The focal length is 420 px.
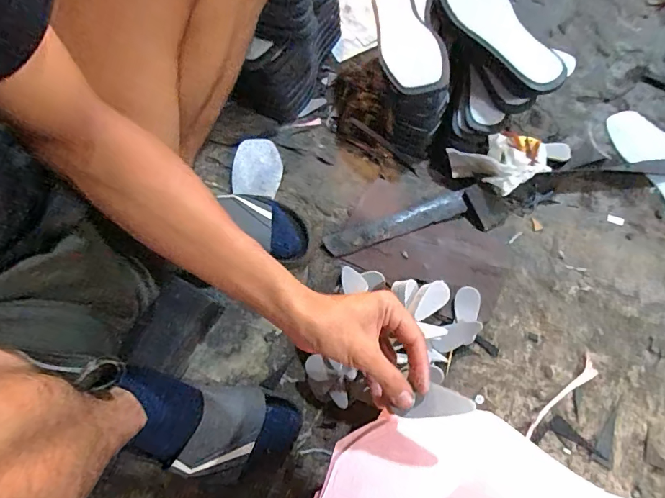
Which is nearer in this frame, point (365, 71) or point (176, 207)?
point (176, 207)

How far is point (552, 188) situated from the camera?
661mm

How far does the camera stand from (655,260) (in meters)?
0.58

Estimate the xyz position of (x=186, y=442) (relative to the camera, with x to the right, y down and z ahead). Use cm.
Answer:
(-16.0, 21.6, 48.3)

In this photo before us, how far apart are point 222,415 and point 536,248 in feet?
1.58

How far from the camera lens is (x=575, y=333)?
20.68 inches

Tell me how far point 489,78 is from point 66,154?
556 mm

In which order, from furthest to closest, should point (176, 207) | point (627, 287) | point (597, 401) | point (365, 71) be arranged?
1. point (365, 71)
2. point (627, 287)
3. point (597, 401)
4. point (176, 207)

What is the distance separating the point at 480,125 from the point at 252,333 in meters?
0.47

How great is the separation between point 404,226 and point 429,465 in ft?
1.12

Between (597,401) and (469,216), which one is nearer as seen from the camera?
(597,401)

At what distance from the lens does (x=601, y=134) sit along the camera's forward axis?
68.1 cm

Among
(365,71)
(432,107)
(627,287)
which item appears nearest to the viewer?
(627,287)

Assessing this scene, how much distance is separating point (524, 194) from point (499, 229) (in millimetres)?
95

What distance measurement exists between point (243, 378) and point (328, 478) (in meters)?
0.23

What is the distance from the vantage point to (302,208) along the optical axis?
652mm

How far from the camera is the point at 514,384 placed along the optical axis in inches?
20.45

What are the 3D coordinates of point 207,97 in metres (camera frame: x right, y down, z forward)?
(-0.126, -0.156, 0.452)

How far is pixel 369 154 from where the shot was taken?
2.381 feet

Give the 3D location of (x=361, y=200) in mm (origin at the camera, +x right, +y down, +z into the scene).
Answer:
(48, -76, 656)

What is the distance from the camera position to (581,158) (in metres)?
0.67

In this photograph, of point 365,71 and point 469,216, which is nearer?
point 469,216

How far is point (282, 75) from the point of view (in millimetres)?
723
